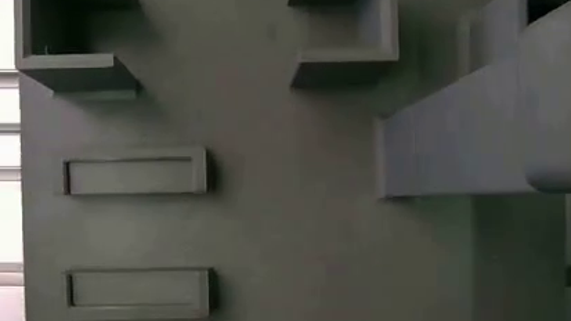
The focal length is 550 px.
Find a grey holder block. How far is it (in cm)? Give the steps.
Position in the image: (101, 294)
Edge pixels: (68, 295), (209, 293)
Size in pixels = √((209 − 68)² + (295 − 293)²) = 141 px
Actual size ≈ 5.4 cm
Depth = focal length × actual size / size in pixels = 550 × 5.4 / 141 = 21.1 cm
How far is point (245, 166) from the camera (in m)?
0.217
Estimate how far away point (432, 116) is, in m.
0.155
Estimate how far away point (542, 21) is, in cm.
8.7
